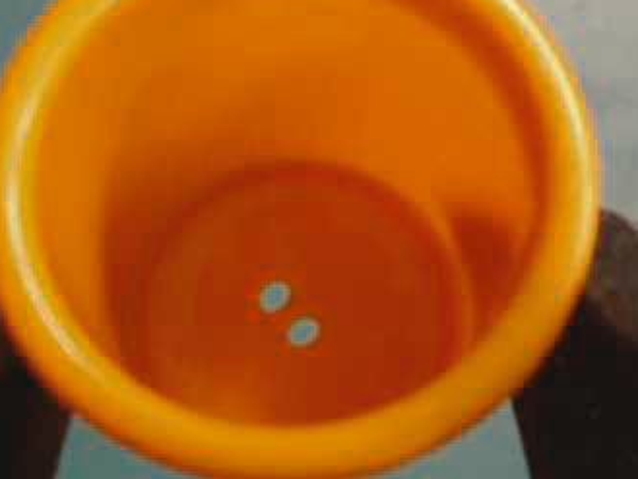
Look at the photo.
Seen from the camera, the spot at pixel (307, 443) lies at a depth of 4 inches.
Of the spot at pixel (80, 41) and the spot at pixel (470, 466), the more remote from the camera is the spot at pixel (470, 466).
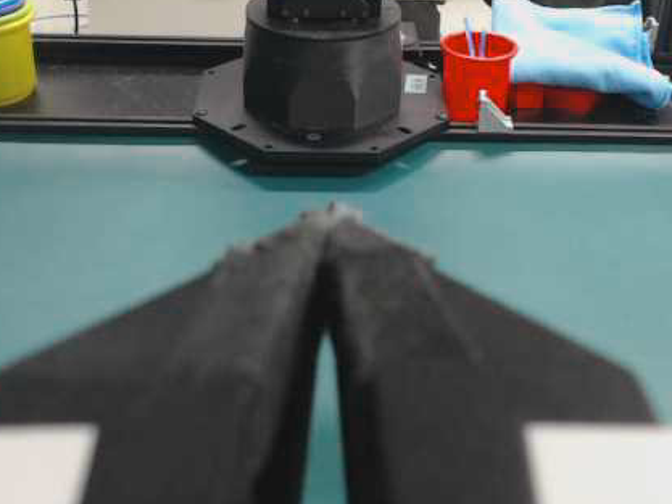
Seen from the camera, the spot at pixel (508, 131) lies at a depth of 29 inches.
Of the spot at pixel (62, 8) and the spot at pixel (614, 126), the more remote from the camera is the spot at pixel (62, 8).
